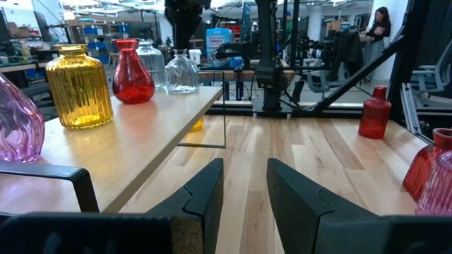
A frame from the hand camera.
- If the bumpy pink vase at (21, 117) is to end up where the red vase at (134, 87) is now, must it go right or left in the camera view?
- right
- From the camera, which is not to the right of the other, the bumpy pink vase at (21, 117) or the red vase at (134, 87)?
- the bumpy pink vase
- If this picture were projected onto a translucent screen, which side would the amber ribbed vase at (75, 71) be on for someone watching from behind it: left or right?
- right
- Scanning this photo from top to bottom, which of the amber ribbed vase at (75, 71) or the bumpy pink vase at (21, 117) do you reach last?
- the bumpy pink vase
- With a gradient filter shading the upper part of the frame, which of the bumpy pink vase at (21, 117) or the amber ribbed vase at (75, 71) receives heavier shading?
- the amber ribbed vase
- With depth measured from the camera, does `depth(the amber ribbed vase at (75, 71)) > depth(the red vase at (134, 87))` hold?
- no
